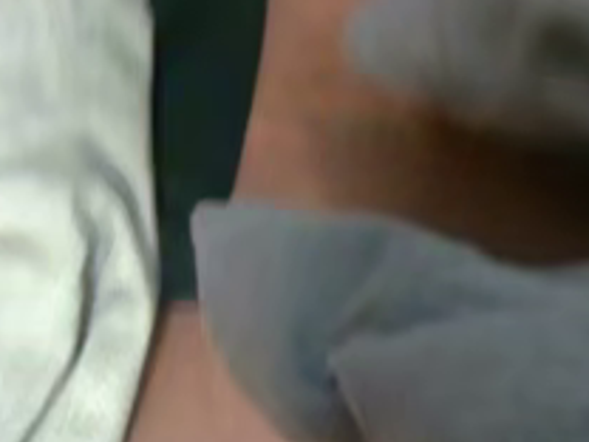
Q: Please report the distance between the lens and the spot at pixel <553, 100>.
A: The spot at pixel <553, 100> sits about 13 in away.
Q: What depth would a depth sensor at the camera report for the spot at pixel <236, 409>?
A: Maybe 13 in.
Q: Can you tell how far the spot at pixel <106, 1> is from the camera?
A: 13 in or so.
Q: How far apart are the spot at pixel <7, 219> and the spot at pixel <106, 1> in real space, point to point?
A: Close to 3 in.
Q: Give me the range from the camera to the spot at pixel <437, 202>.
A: It's 13 in away.
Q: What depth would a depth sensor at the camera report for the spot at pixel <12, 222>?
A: I'd say 12 in.
